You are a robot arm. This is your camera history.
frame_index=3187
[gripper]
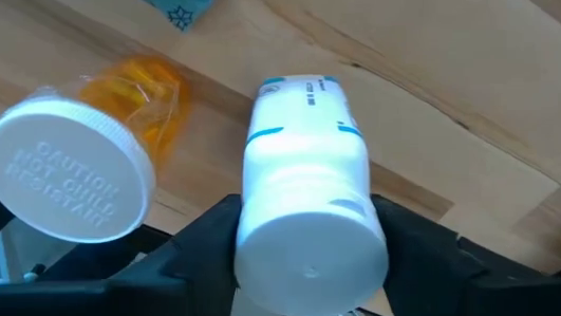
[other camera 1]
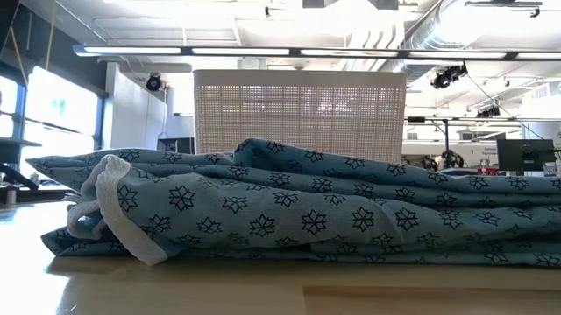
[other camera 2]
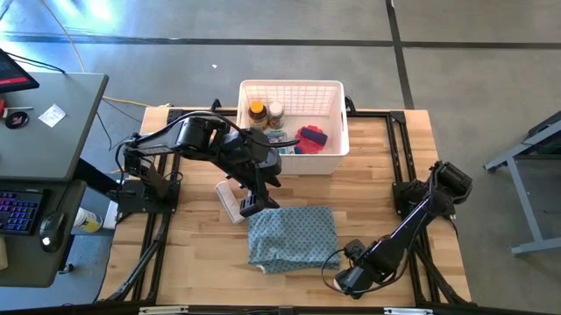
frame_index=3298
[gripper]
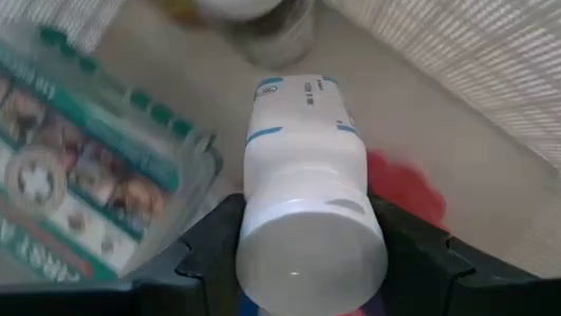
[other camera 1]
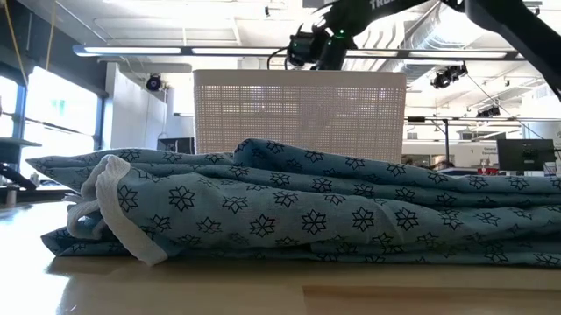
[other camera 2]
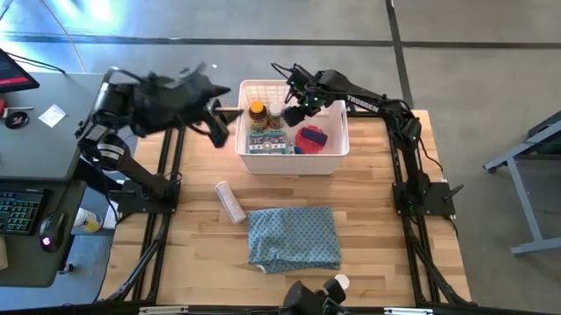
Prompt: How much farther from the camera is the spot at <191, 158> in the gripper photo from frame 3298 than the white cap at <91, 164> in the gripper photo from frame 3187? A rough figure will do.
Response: 9cm

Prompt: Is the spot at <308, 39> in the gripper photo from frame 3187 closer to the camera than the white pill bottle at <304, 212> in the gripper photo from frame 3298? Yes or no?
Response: no

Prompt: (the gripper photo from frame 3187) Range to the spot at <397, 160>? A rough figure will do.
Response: roughly 17cm

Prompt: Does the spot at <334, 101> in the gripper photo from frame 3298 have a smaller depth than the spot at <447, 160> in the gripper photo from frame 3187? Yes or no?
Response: yes

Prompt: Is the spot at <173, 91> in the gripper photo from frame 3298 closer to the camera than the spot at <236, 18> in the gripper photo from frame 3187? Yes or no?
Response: no

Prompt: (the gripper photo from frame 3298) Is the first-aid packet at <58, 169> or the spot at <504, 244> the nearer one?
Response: the first-aid packet at <58, 169>

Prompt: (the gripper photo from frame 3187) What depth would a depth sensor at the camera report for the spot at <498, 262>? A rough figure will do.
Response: roughly 7cm

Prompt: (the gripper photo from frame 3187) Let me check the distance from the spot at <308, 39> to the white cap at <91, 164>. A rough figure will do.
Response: roughly 9cm

